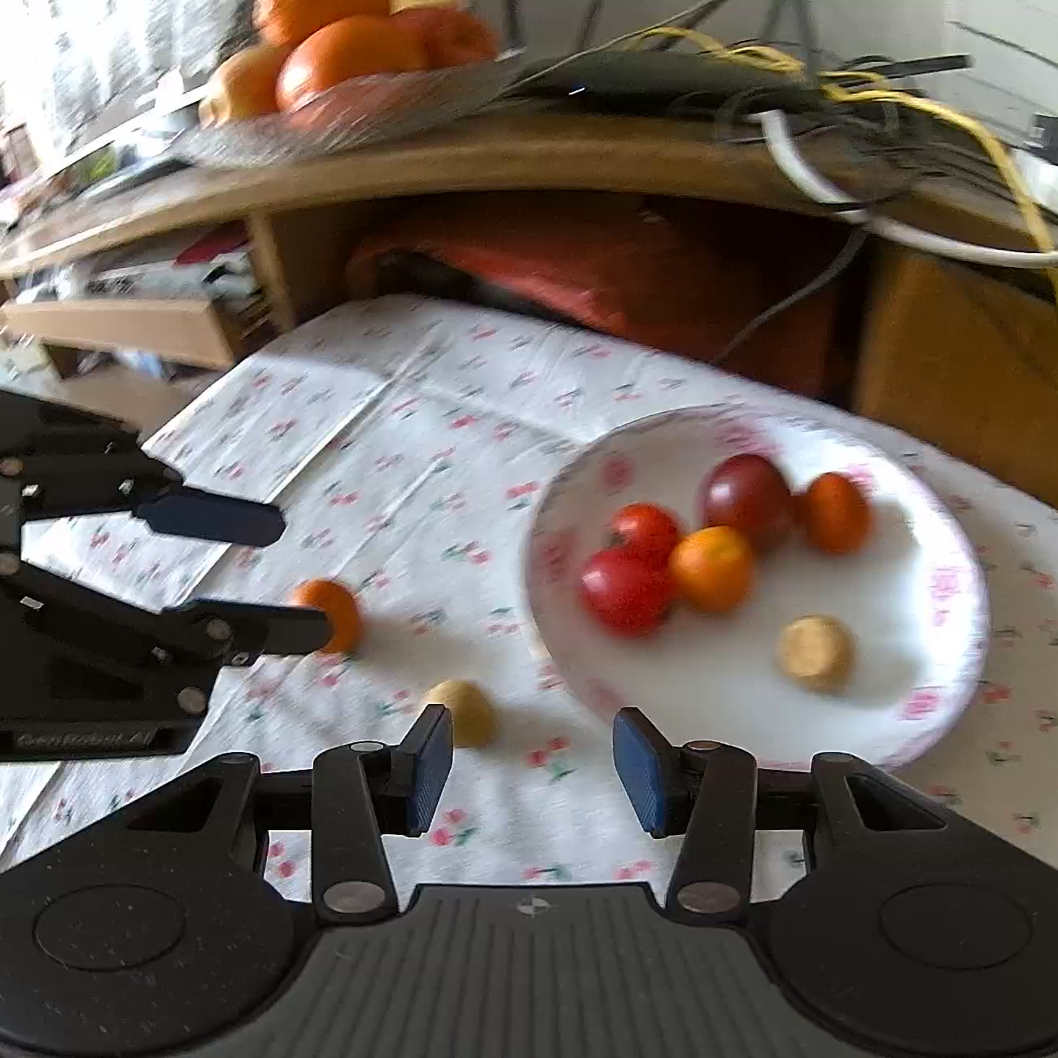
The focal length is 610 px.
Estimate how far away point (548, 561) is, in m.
0.226
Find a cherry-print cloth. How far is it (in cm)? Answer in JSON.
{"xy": [408, 431], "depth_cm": 31.7}
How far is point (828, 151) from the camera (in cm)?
21.1
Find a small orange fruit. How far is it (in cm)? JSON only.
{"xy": [711, 567], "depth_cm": 20.8}
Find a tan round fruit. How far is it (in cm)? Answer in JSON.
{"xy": [472, 710], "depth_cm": 19.9}
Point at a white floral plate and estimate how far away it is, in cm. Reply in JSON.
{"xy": [910, 596], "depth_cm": 21.2}
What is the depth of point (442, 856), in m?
0.183
